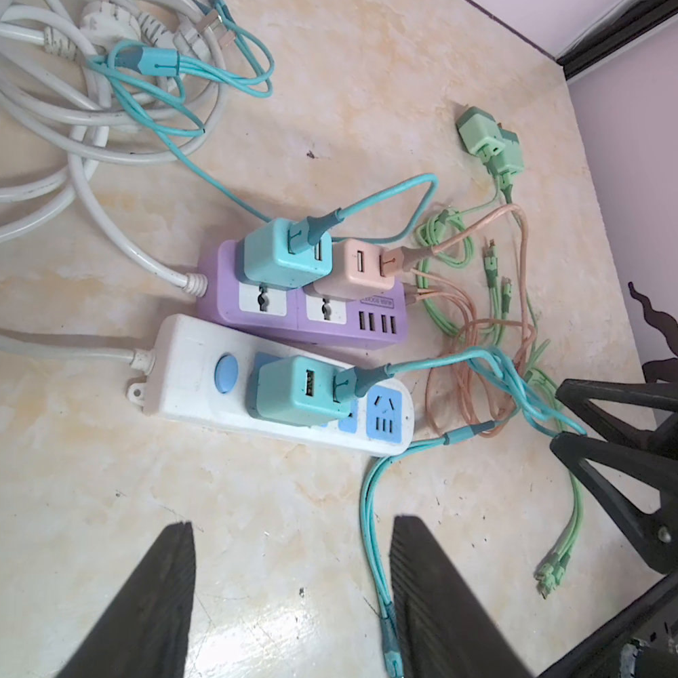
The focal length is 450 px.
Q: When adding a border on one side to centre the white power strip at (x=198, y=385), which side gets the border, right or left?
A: left
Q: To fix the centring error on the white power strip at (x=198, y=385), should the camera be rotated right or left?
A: left
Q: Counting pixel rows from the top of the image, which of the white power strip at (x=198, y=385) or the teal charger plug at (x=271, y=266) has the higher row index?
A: the white power strip
